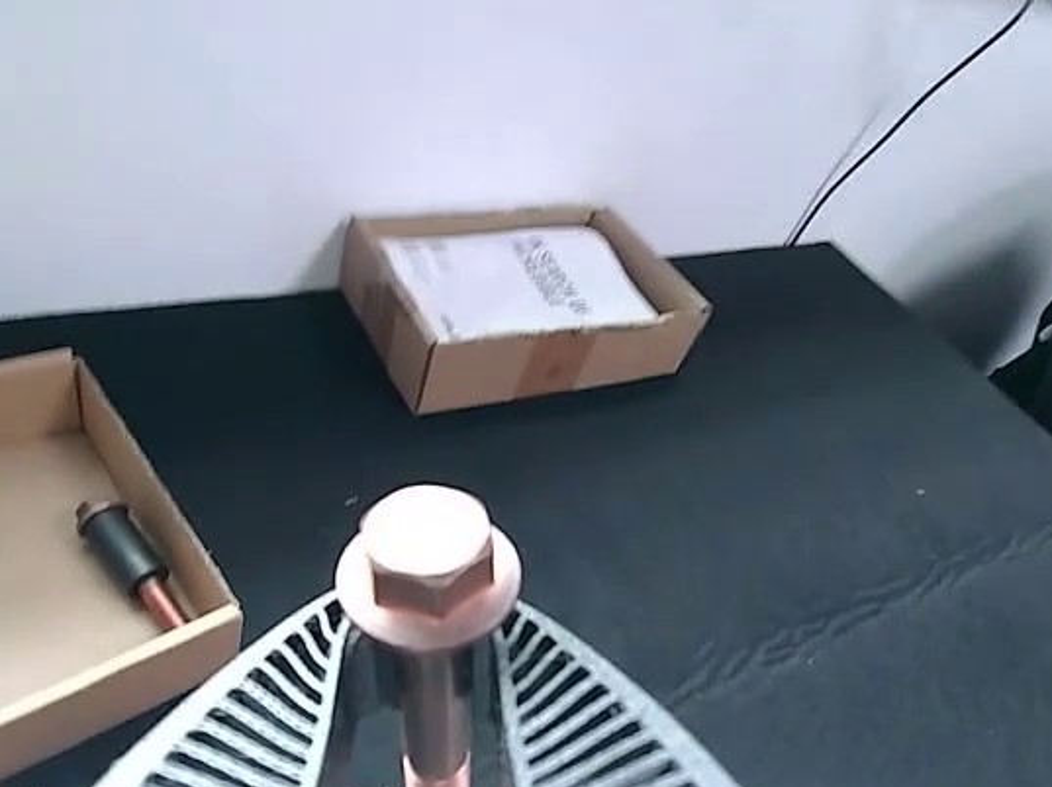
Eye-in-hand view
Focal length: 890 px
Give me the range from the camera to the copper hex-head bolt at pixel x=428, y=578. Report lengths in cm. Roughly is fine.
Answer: ~11 cm
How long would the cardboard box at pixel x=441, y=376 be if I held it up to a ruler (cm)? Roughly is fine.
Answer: ~21 cm
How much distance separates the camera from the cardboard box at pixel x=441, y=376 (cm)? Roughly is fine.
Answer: ~46 cm
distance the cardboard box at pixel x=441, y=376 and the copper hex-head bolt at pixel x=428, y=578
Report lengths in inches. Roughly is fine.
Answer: ~14 in
